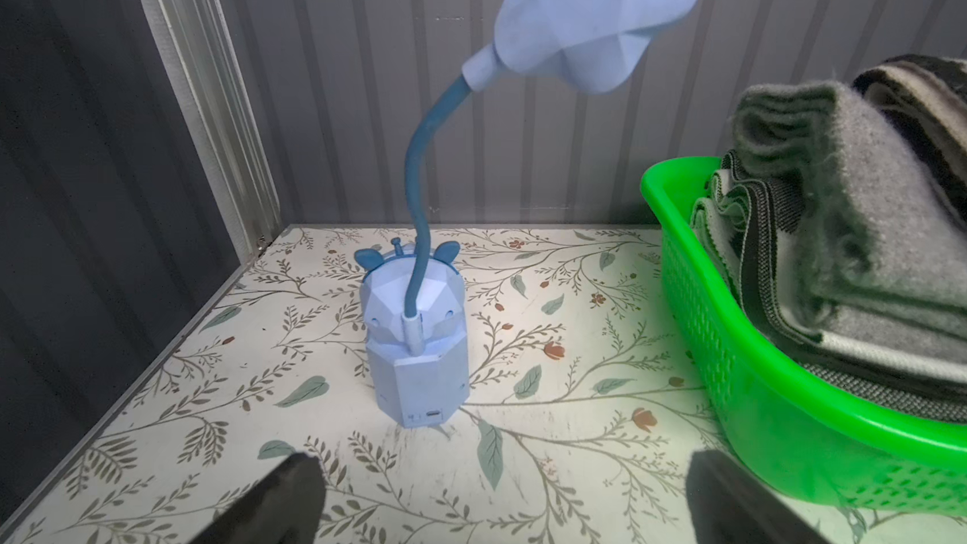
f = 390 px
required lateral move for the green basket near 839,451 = right
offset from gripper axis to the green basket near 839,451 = 14.6 centimeters to the right / 5.9 centimeters down
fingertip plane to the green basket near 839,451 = 4.9 centimeters
